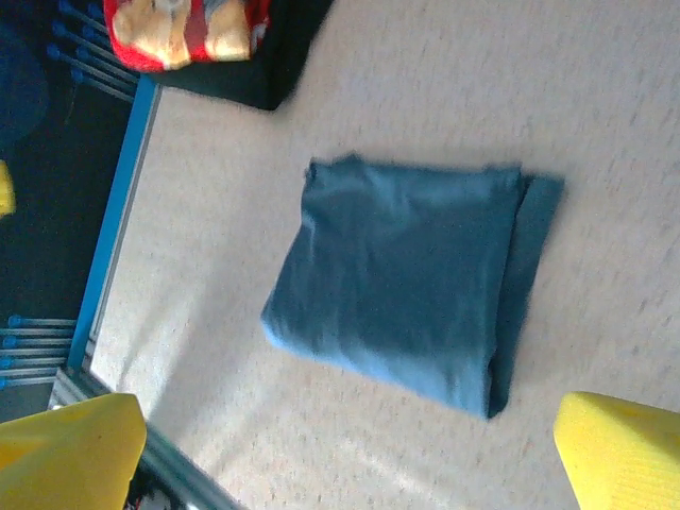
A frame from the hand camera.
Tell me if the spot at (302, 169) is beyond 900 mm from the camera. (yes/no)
No.
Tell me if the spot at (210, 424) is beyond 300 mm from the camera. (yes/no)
Yes.
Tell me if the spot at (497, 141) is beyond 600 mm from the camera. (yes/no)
No.
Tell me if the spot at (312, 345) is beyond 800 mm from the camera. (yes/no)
No.
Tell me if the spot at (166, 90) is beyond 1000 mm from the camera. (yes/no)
No.
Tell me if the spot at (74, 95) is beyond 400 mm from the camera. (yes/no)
Yes.
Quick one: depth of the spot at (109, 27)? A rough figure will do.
524 mm.
